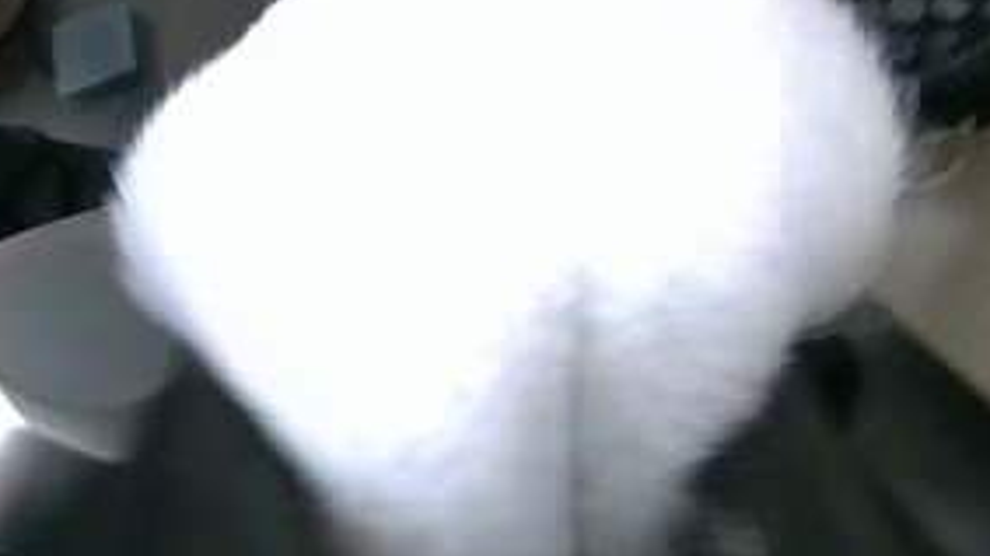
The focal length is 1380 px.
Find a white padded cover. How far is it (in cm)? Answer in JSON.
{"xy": [505, 372], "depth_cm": 6.2}
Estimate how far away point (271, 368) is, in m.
0.065
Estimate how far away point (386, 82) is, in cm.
6.6
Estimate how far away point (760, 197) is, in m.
0.066
